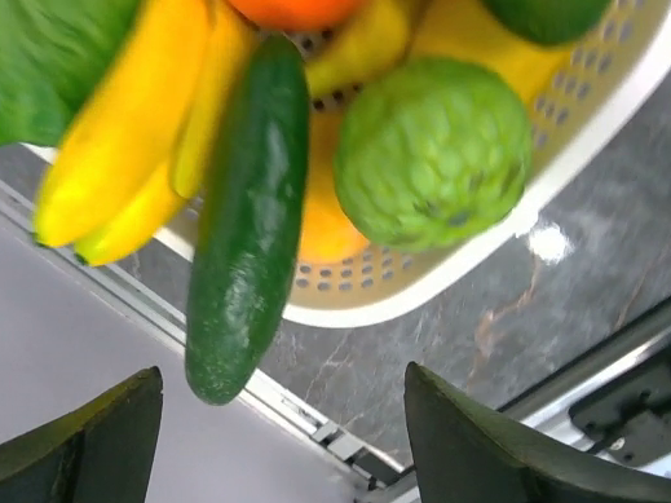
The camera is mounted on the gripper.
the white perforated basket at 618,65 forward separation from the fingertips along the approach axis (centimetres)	11.0
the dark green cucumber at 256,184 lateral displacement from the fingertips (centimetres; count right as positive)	-1.1
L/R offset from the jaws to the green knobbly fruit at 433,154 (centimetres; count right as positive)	+5.1
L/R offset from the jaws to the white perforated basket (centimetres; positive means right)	+12.6
